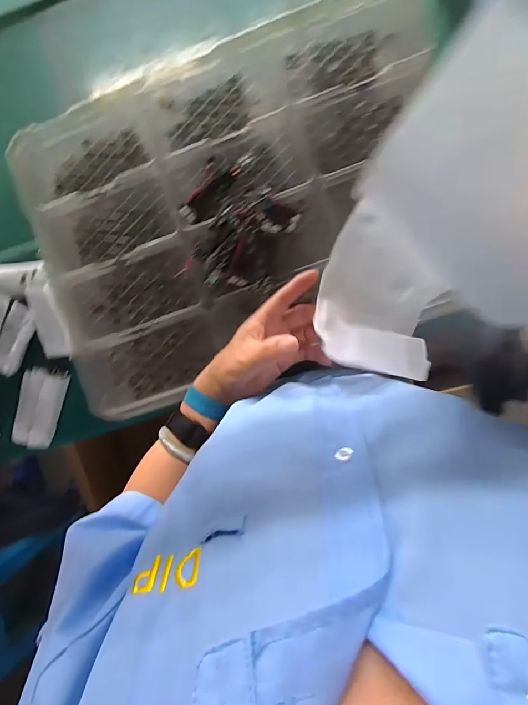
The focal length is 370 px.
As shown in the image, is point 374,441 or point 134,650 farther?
point 374,441

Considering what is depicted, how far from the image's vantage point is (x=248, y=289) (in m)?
0.473

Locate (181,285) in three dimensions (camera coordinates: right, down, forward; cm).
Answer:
(-11.0, -9.0, 49.8)

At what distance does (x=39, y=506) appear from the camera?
3.966 ft

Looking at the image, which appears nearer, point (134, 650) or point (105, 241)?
point (134, 650)

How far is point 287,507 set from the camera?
0.724 ft

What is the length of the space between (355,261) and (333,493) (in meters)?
0.230

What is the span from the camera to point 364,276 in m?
0.372

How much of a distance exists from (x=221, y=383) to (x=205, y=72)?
0.417m

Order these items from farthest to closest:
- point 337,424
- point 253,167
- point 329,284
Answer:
point 253,167, point 329,284, point 337,424

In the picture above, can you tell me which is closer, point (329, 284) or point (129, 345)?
point (329, 284)

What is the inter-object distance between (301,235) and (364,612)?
418mm

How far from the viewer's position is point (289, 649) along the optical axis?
144 millimetres

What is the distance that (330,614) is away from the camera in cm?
15.1

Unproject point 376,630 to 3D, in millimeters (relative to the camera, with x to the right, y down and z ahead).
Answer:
(46, 113, 152)

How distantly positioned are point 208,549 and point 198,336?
30.7cm

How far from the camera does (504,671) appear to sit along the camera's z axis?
12.3 cm

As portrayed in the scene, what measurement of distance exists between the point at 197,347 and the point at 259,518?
305mm

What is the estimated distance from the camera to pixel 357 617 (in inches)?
6.01

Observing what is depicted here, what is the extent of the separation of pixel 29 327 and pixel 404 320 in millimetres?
586

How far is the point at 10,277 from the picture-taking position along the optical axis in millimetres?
654

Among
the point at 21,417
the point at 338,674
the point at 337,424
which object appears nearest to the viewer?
the point at 338,674

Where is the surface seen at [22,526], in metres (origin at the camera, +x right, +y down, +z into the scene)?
(-0.742, 0.534, 1.150)
